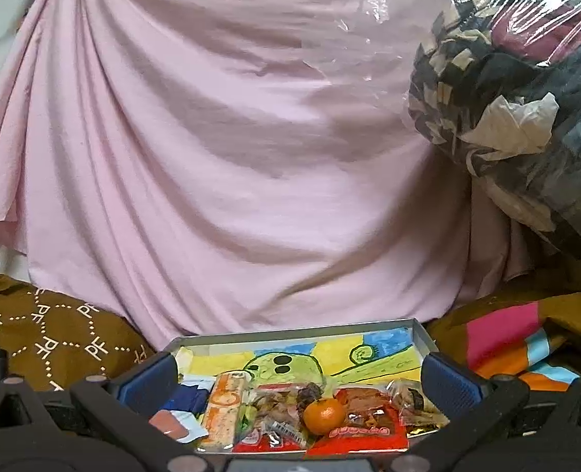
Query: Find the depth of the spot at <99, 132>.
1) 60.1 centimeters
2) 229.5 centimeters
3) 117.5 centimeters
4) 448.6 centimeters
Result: 1) 60.1 centimeters
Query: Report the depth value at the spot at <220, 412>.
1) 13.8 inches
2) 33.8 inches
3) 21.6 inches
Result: 1) 13.8 inches
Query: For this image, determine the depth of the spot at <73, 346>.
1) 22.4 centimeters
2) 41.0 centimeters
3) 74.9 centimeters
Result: 2) 41.0 centimeters
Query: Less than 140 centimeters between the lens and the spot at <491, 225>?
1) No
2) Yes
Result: 2) Yes
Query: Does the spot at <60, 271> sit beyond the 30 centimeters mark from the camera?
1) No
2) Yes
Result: 2) Yes
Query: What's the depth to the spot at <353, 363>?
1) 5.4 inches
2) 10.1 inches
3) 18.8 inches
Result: 3) 18.8 inches
